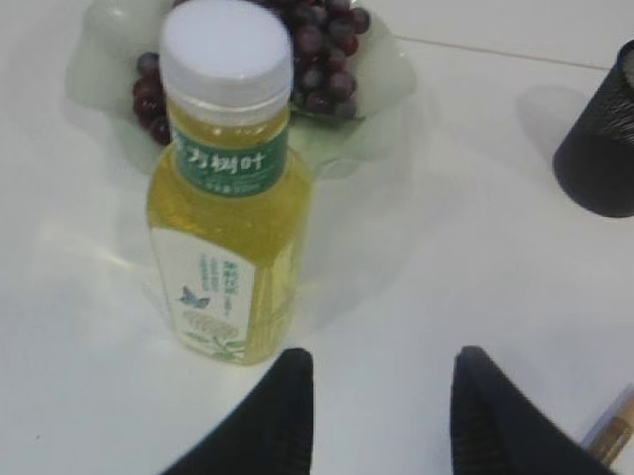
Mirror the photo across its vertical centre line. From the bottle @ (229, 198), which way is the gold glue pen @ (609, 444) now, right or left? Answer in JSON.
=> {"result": "left"}
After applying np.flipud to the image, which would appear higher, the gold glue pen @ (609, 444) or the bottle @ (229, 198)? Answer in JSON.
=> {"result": "the gold glue pen"}
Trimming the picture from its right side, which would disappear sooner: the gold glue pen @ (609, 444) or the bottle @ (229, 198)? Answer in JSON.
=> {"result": "the gold glue pen"}
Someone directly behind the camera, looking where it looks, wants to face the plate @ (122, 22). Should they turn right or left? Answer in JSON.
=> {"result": "left"}
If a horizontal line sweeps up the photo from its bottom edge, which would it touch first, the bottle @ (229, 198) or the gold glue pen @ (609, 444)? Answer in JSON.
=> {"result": "the gold glue pen"}
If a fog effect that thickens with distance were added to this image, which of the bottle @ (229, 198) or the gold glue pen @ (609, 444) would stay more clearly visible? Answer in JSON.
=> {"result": "the bottle"}
